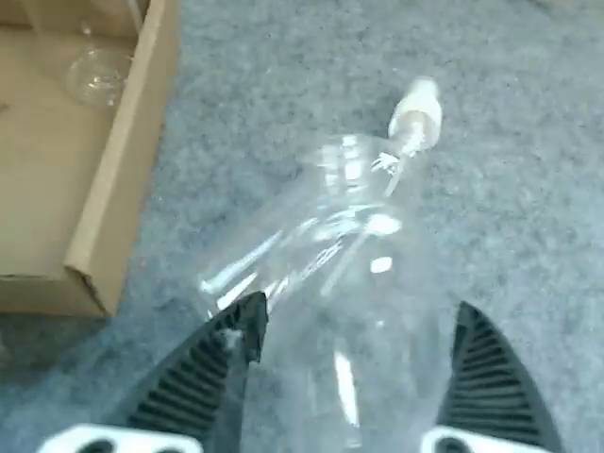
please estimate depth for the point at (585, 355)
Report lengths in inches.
6.7 inches.
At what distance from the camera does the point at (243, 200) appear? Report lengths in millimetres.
182 millimetres.
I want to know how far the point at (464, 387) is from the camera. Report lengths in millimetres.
90 millimetres.
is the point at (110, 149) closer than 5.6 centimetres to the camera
No.
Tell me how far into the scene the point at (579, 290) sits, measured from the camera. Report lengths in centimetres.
18.4 centimetres.
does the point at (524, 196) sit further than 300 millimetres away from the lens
No.
